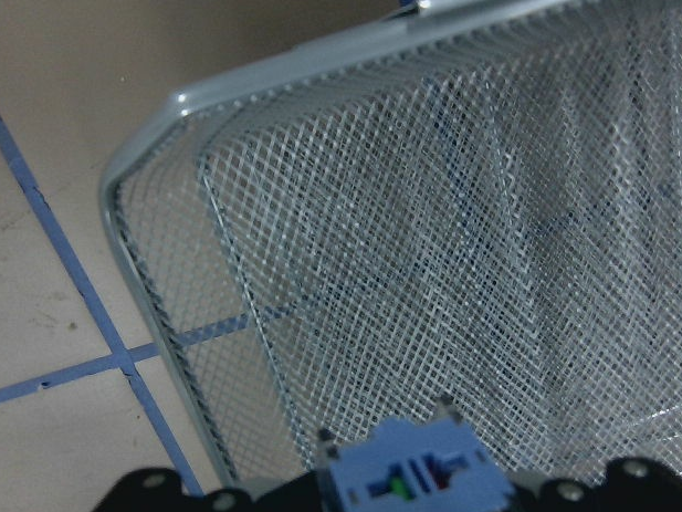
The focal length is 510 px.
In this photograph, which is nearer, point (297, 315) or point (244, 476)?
point (297, 315)

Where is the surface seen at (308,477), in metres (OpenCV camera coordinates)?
(-0.007, 0.050, 0.117)

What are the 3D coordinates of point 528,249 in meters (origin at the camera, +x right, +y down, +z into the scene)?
(0.108, -0.004, 0.293)

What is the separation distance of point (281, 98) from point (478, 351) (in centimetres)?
23.0

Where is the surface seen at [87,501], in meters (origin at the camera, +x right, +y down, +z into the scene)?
(-0.187, 0.182, 0.381)

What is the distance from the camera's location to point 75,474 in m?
0.372

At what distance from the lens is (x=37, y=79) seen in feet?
0.912

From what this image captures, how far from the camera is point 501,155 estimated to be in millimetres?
278

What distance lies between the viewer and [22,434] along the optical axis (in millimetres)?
358

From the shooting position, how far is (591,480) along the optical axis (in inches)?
13.18

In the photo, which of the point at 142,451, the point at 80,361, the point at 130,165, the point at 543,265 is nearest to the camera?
the point at 130,165

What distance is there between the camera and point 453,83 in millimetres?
266

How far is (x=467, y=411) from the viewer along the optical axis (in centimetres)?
31.3

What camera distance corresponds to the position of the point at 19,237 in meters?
0.309

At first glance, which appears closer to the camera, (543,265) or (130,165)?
(130,165)

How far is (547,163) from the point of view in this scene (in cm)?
28.2

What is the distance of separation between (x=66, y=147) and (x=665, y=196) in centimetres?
34.2

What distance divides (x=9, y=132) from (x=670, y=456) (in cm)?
45.5

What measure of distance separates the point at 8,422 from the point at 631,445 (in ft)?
1.379

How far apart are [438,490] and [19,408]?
13.62 inches

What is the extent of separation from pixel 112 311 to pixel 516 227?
0.254 meters

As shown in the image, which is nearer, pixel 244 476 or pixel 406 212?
pixel 406 212

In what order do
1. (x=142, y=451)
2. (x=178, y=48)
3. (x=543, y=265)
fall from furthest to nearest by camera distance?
(x=142, y=451) > (x=543, y=265) > (x=178, y=48)
